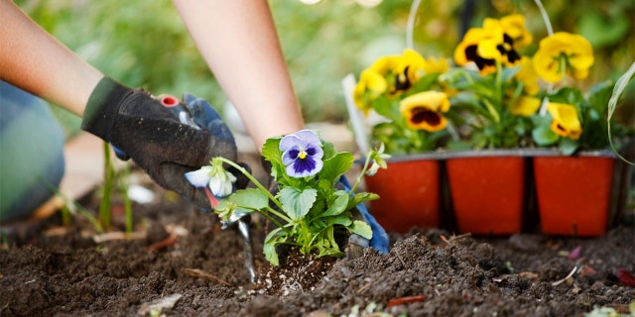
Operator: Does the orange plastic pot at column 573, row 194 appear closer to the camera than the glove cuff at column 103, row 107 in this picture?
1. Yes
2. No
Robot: 2.
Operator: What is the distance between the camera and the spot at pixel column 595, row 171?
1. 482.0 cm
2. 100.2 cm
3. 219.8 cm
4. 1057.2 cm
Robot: 2.
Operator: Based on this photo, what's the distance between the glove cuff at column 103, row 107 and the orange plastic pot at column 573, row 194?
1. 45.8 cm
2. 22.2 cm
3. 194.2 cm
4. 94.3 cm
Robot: 1.
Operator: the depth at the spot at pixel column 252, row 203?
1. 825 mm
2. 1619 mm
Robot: 1.
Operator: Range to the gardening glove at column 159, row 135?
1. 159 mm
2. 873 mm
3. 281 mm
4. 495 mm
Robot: 2.
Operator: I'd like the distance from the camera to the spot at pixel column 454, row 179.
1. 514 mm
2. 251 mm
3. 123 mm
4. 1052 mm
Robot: 4.
